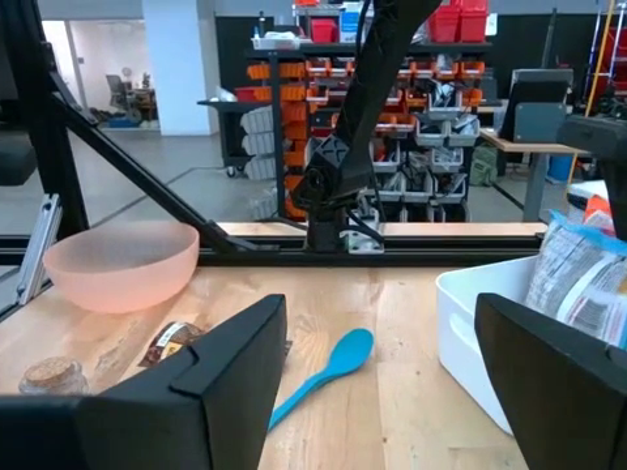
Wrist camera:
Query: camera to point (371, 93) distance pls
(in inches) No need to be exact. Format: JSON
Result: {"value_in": 19}
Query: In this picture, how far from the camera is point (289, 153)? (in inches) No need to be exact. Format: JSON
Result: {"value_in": 108}
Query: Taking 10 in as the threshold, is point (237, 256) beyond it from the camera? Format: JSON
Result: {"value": true}
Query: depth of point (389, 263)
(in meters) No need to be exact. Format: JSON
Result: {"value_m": 0.59}
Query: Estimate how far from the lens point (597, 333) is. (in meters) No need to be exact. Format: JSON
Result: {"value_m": 0.32}
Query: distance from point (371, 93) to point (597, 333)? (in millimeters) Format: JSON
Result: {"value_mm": 334}
